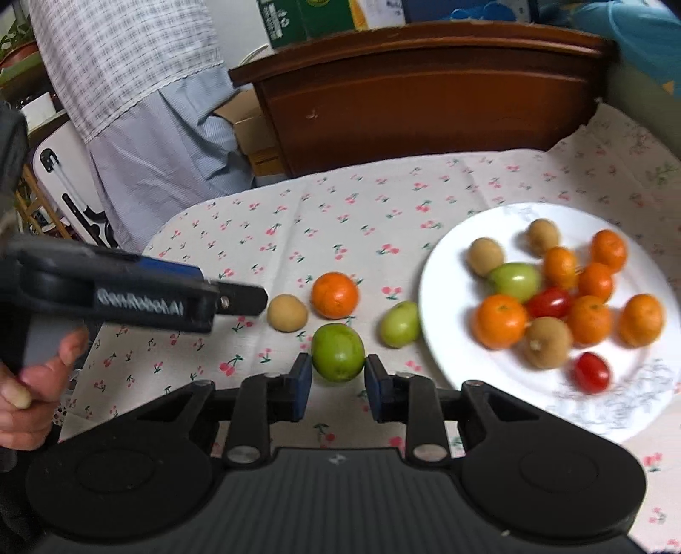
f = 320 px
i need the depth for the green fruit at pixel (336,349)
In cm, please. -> 14.1
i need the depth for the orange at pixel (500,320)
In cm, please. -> 15.9
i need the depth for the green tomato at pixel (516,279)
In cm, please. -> 17.4
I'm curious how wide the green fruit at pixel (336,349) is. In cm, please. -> 2.5
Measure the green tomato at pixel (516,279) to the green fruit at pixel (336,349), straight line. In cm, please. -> 12.0
